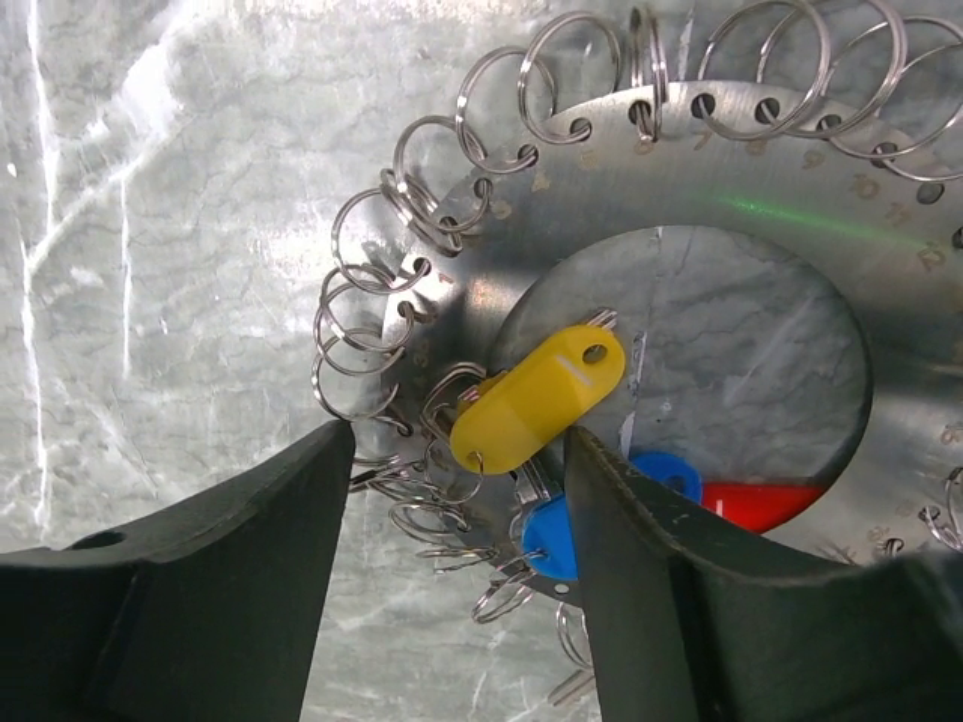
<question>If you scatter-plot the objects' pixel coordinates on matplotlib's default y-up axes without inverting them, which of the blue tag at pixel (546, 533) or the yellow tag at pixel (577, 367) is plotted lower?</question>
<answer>the yellow tag</answer>
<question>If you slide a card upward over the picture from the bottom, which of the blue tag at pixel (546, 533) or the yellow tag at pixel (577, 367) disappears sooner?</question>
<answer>the blue tag</answer>
